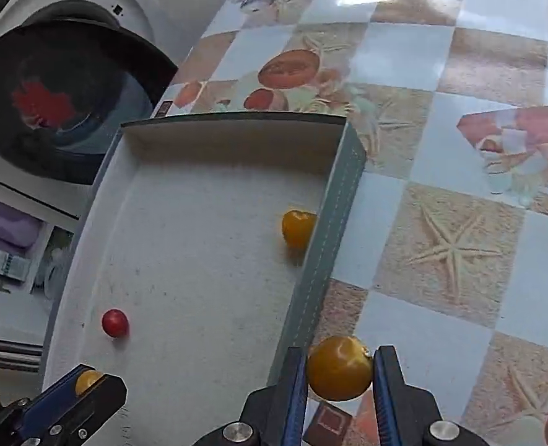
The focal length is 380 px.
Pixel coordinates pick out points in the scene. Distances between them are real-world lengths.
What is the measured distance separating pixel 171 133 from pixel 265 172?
9.3 cm

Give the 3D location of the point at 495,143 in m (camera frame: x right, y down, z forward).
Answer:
(0.119, -0.047, 0.181)

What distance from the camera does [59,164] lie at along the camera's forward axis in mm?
807

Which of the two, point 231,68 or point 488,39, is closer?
point 488,39

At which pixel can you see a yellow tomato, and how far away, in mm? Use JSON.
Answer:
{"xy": [340, 369], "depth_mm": 104}

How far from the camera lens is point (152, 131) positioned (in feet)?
0.963

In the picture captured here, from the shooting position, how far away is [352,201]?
0.692 feet

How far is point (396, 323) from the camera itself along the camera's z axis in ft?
0.574

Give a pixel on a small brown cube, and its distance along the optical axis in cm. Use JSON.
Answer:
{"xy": [327, 427], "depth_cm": 17.3}

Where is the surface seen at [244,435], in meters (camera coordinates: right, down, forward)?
(-0.007, 0.044, 0.071)

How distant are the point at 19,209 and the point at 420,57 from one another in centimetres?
95.1

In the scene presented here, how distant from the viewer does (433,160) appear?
0.196 metres

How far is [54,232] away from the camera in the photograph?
923 millimetres

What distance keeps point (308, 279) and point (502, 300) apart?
9.4cm

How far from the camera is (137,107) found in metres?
0.826

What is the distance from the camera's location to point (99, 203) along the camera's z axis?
0.971 feet

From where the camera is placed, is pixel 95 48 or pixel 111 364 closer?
pixel 111 364

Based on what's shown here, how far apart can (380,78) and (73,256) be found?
26.5 cm

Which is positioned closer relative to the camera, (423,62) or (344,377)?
(344,377)
